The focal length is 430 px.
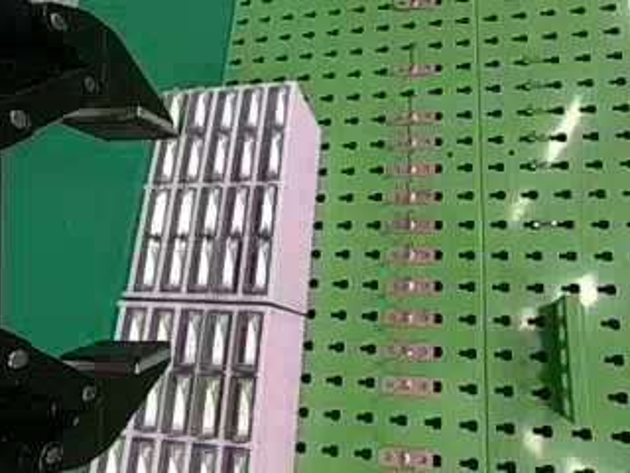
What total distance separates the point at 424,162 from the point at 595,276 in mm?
318

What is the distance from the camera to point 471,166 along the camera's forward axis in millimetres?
688

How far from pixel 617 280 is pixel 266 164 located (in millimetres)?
535

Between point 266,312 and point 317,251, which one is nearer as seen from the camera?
point 266,312

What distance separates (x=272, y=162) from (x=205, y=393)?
0.31 meters

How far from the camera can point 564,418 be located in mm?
548

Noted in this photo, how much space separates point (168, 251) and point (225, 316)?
134 millimetres

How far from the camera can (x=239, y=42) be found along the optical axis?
0.91 meters

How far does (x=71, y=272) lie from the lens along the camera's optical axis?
540mm

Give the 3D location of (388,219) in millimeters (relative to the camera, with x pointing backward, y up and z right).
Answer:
(-698, 28, 123)

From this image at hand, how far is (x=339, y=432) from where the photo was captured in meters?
0.63

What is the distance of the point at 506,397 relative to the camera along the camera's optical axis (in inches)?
22.62

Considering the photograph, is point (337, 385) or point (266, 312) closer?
point (266, 312)

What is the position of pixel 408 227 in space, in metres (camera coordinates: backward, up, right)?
(-0.686, 0.014, 0.154)

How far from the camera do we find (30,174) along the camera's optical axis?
49.3 centimetres

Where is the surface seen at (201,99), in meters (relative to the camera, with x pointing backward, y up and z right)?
(-0.669, 0.209, -0.171)

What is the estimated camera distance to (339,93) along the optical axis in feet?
2.60

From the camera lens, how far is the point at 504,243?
0.64 m

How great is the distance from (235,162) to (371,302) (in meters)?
0.30

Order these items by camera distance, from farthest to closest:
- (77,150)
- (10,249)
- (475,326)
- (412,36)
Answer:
(412,36), (475,326), (77,150), (10,249)

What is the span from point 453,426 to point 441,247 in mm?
265

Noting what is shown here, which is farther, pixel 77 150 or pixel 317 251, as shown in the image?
pixel 317 251

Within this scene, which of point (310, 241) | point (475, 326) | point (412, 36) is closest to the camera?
point (475, 326)
